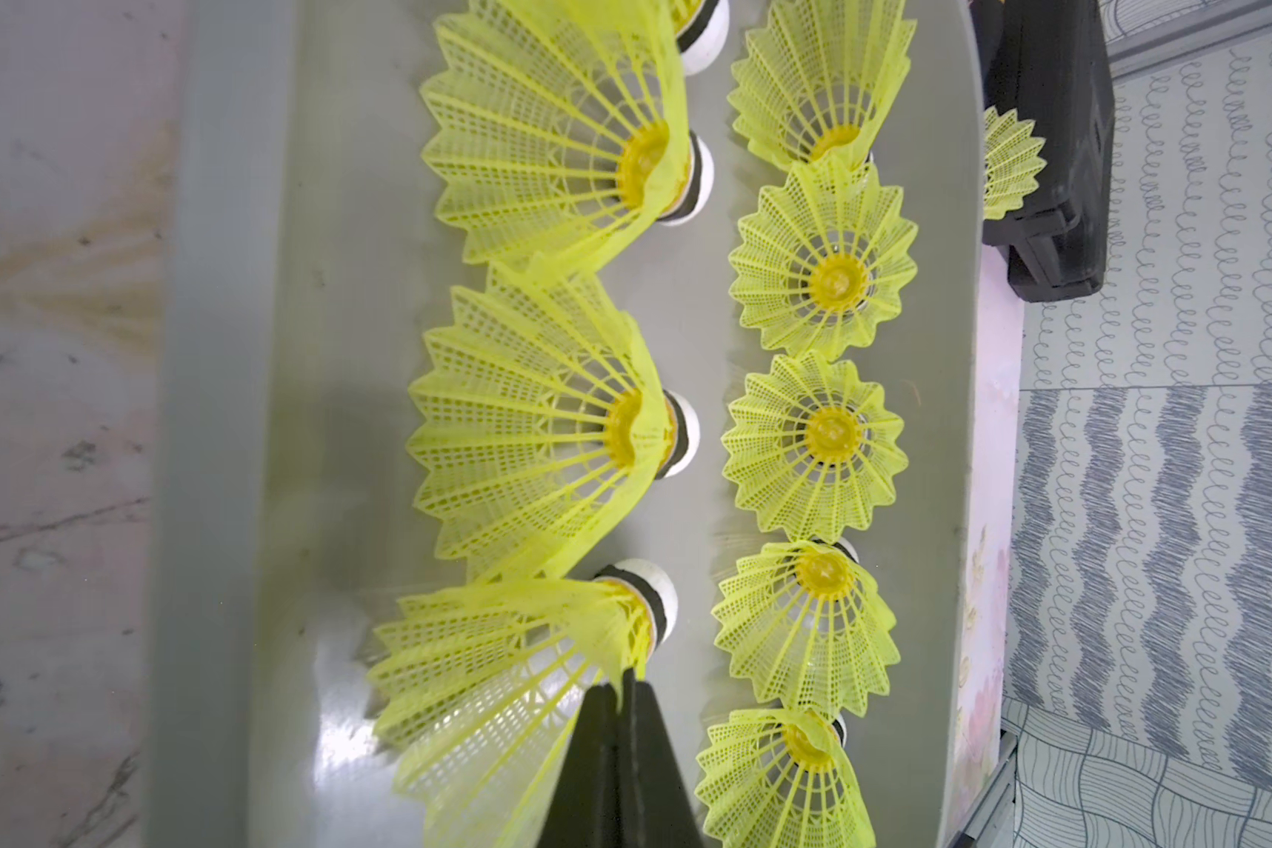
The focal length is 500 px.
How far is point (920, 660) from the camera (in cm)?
21.9
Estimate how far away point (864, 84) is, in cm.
17.6
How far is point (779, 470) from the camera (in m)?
0.211
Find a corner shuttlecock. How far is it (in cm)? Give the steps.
Location: (821, 72)
Edges: (736, 85), (900, 85)
Span in pixels = 900 - 736 = 164 px
Physical span ≈ 5.6 cm
Distance = focal length × physical span / span in pixels = 500 × 5.6 / 164 = 17.1 cm
